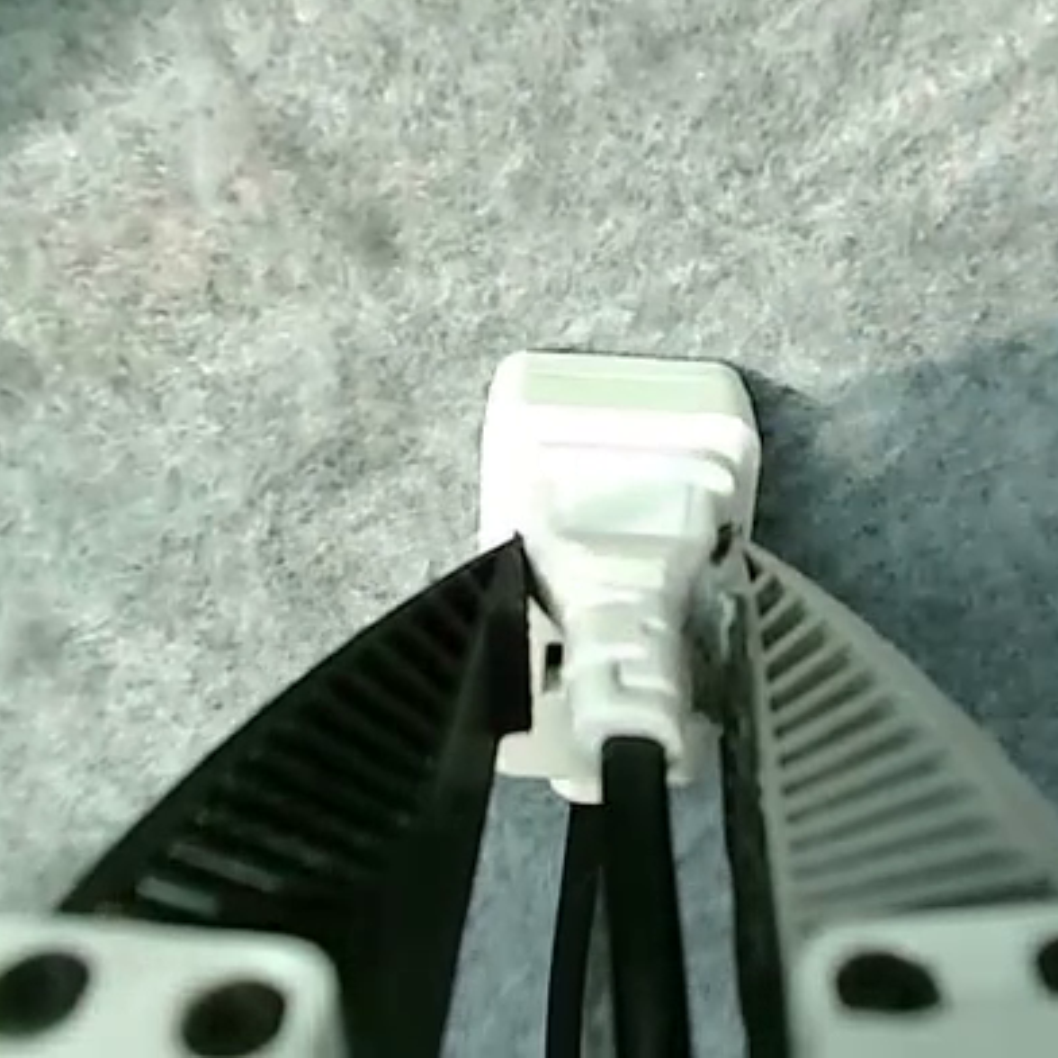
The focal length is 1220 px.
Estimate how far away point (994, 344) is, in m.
0.117
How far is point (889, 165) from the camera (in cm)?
10.9
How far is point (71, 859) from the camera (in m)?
0.153
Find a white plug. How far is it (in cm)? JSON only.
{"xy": [622, 462], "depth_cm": 12.0}
